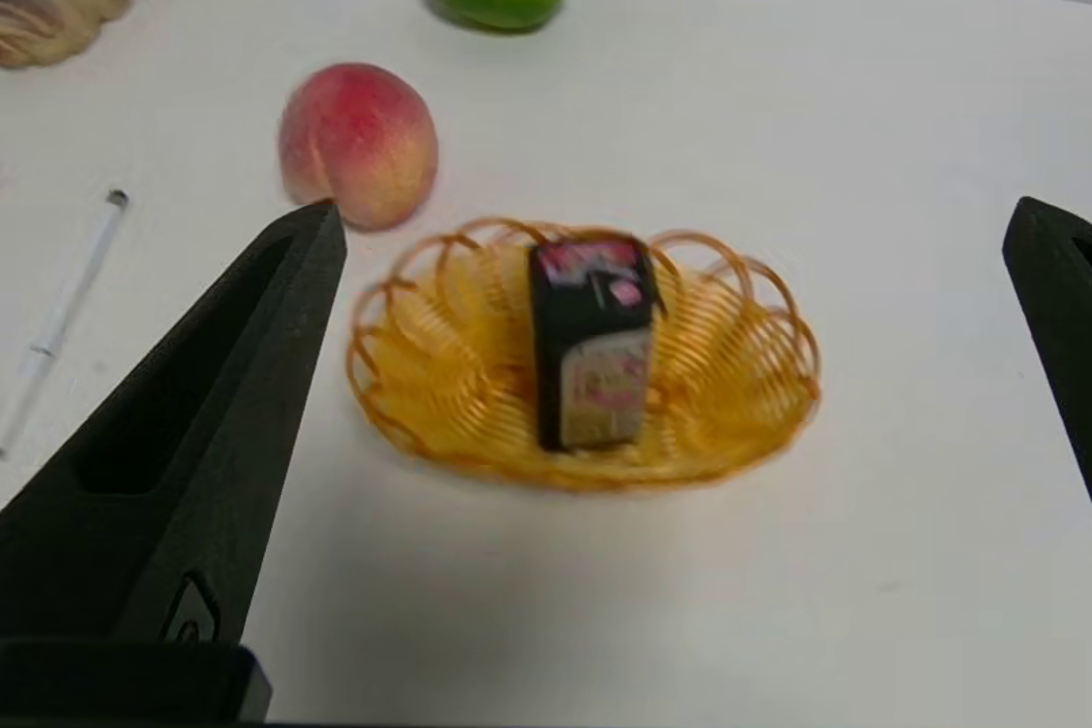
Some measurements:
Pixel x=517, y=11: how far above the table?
It's 2.9 centimeters up.

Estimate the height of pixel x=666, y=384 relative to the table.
Its height is 1.5 centimeters.

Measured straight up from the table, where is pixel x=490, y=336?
Its height is 2.1 centimeters.

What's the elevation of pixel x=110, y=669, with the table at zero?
It's 28.7 centimeters up.

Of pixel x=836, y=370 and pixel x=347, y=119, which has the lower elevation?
It's pixel x=836, y=370.

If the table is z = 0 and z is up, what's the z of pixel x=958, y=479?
It's 0.0 centimeters up.

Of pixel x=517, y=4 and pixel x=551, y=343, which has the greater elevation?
It's pixel x=551, y=343.

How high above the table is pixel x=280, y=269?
It's 26.4 centimeters up.

